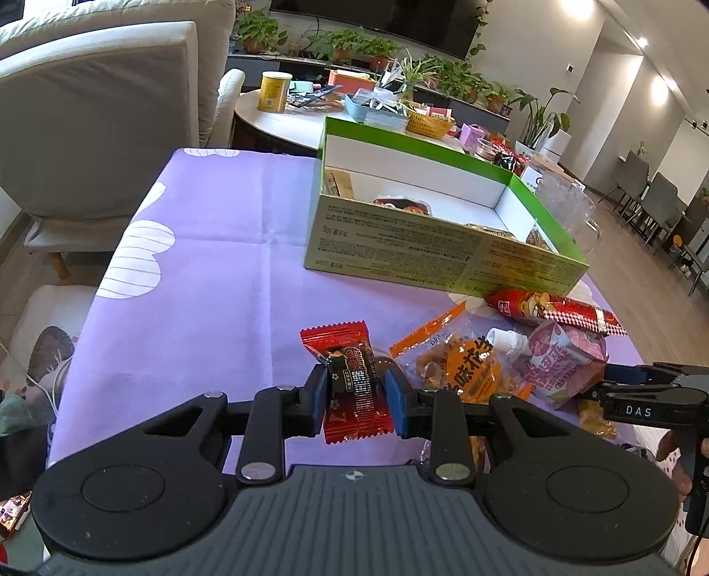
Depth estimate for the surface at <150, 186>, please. 60.2 cm.
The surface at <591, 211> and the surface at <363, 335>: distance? 38.6 cm.
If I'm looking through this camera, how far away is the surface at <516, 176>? 41.0 cm.
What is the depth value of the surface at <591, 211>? 34.8 cm.
